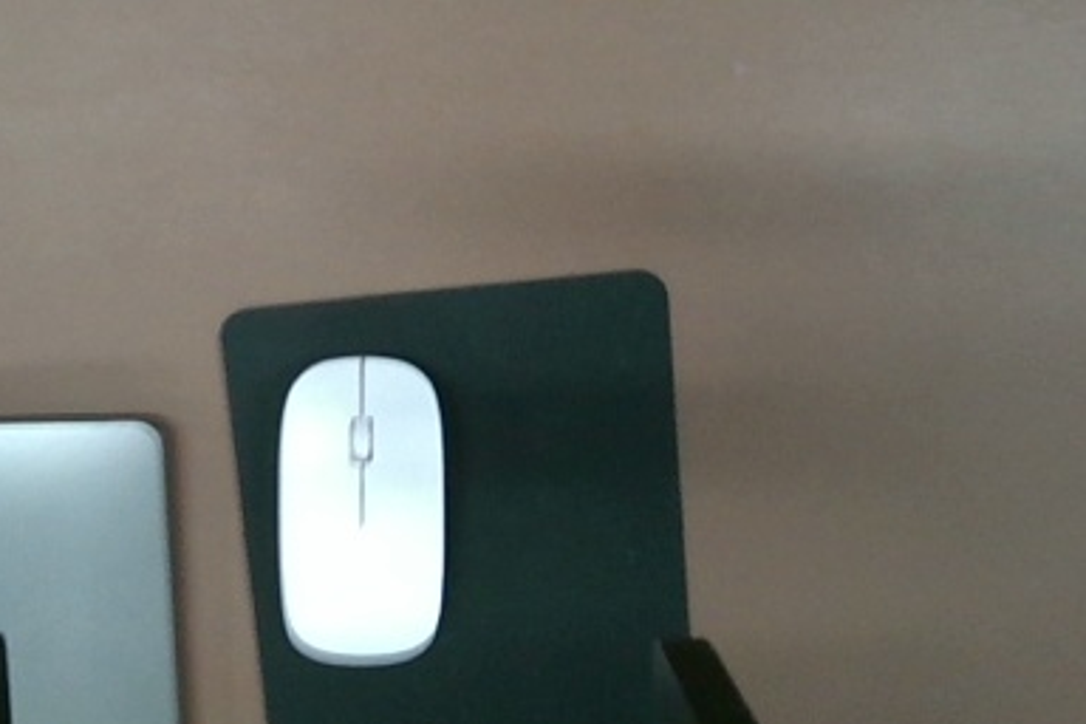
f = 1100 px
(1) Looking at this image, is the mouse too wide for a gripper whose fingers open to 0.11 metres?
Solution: no
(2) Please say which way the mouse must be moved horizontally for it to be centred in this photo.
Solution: right
